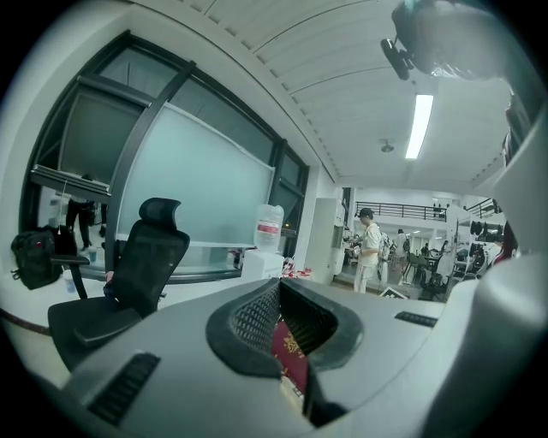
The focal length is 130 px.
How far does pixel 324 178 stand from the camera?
2.73 m

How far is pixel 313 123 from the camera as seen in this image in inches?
69.95

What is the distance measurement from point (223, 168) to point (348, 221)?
739.3 cm

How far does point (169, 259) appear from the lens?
0.53 metres

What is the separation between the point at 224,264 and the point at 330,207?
1953 mm

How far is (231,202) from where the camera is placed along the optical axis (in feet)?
4.81

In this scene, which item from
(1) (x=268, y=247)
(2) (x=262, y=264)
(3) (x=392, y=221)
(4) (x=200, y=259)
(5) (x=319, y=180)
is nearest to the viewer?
(2) (x=262, y=264)

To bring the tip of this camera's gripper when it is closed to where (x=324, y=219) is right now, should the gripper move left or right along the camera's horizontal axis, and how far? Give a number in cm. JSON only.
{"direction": "right", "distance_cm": 86.0}

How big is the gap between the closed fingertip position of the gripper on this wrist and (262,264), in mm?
1028

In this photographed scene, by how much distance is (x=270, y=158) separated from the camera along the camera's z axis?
1.97 metres

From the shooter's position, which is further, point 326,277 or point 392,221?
point 392,221

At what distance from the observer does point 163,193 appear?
903 millimetres

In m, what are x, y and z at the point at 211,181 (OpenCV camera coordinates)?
(-0.674, -0.376, 1.241)

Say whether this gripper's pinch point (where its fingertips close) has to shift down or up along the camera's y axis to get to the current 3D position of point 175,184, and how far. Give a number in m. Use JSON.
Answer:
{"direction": "up", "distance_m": 0.354}

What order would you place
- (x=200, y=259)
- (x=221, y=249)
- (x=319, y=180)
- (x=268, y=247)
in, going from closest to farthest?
(x=268, y=247) → (x=200, y=259) → (x=221, y=249) → (x=319, y=180)

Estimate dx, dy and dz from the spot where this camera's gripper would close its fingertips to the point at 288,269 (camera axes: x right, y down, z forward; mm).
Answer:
(209, 818, 1961)

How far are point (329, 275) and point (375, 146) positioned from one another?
100.78 inches

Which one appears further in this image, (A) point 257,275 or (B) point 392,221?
(B) point 392,221

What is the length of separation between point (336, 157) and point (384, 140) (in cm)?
104.2

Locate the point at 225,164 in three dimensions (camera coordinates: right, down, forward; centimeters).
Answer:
(-56.3, -59.7, 133.9)

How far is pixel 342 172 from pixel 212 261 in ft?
11.18

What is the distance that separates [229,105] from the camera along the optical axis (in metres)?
1.27

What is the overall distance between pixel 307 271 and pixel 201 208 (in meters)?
1.86

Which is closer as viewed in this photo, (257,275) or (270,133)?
(257,275)

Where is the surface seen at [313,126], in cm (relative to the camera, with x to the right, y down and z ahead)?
(62.3, -151.4, 183.2)

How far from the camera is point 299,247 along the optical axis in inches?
95.71

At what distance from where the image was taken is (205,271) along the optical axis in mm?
1360
